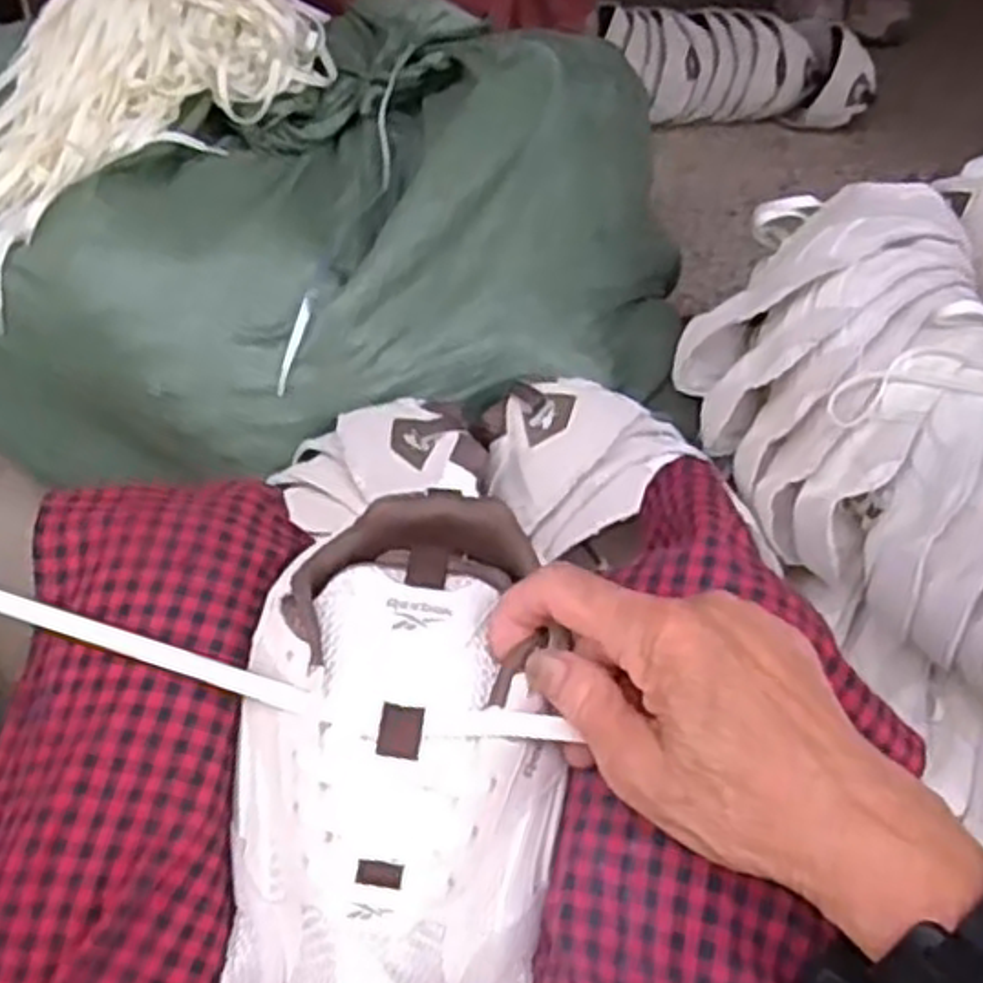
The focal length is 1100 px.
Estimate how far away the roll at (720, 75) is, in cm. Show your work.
Edge pixels: (607, 42), (871, 54)
Real size ≈ 36.9 cm
Apparent size = sqrt((871 - 607)^2 + (54 - 42)^2) = 264 px
Depth = focal length * real size / apparent size = 1100 * 36.9 / 264 = 153.8 cm
